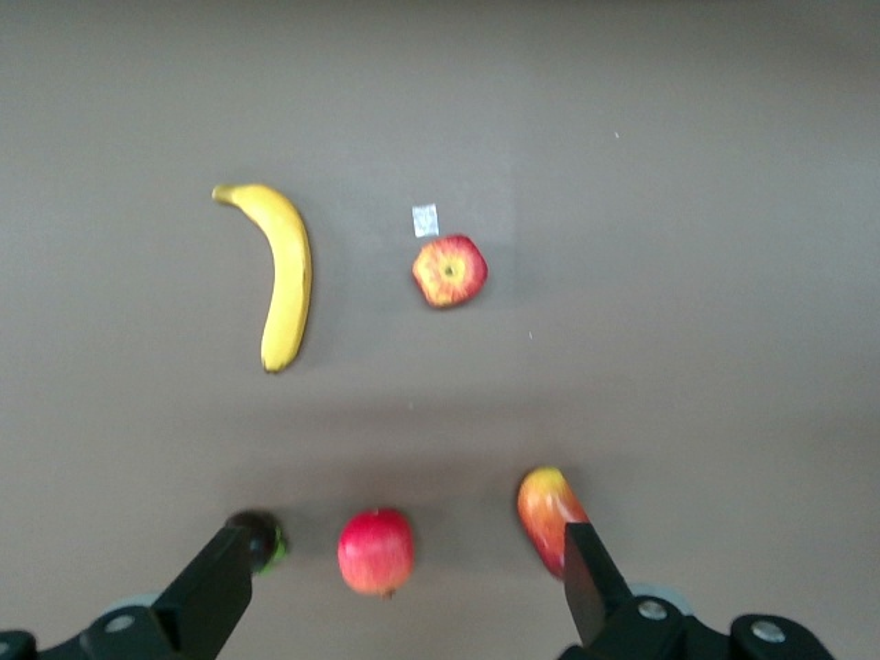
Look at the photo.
For the banana to come early in a sideways sweep across the picture, which side should the sweep start on, right or left?
A) right
B) left
B

Sharing only one half of the picture, left or right, which half would mostly leave out the banana?
A) right
B) left
A

